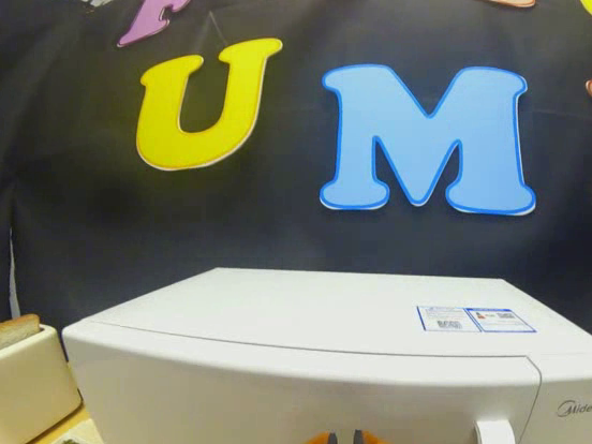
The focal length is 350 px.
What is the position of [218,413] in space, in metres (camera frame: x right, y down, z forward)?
(-0.049, 0.119, 0.166)

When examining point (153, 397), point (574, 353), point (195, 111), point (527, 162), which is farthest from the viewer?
point (195, 111)

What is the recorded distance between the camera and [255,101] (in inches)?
24.16

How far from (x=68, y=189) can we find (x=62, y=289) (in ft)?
0.857

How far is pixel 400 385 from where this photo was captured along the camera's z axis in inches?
5.51

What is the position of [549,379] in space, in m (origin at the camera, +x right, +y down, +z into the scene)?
(0.124, 0.083, 0.123)

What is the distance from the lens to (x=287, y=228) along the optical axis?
58.2cm

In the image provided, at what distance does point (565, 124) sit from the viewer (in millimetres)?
444

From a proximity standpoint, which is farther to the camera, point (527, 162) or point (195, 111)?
point (195, 111)

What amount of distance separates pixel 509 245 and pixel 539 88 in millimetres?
333

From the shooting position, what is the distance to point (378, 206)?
1.774 ft

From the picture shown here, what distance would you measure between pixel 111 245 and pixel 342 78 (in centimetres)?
57.0

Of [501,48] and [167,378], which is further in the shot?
[501,48]

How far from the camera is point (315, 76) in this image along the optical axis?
58.8 cm

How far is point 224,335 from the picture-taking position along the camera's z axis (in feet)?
0.647

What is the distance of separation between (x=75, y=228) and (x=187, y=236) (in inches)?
12.13

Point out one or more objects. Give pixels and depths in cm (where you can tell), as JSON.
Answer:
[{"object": "microwave", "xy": [343, 380], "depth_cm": 14.7}, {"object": "bread slice", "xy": [12, 330]}]

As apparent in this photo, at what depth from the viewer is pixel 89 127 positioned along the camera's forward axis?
0.707 meters
